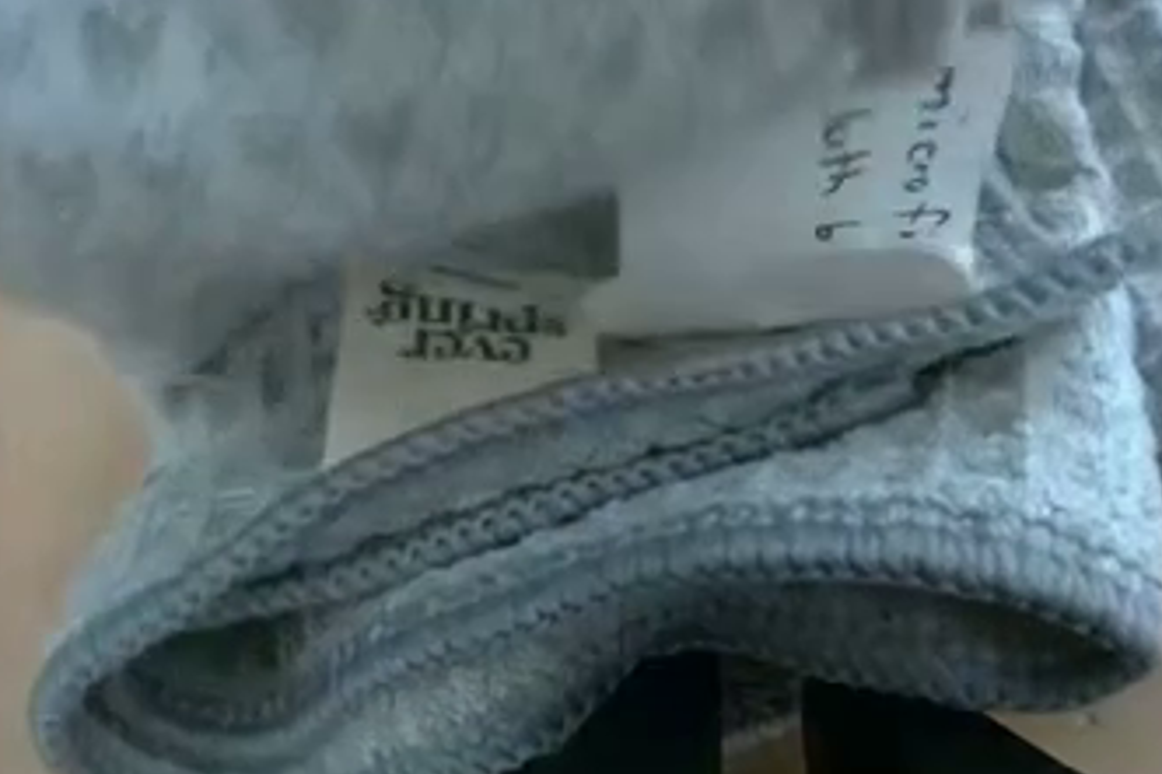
<question>I need the width of the white tag seen at x=803, y=225. Measure in centimeters.</question>
<answer>approximately 1.5 centimetres</answer>
<question>Please tell me how long the white tag seen at x=803, y=225 is. Measure in centimeters.</question>
<answer>approximately 3.0 centimetres</answer>
<question>Estimate how far from the lens the towel seen at x=859, y=502 is. Measure in centimeters.</question>
<answer>approximately 7.8 centimetres</answer>
<question>Quick one: depth of the white tag seen at x=803, y=225? Measure in centimeters.</question>
<answer>approximately 7.8 centimetres</answer>
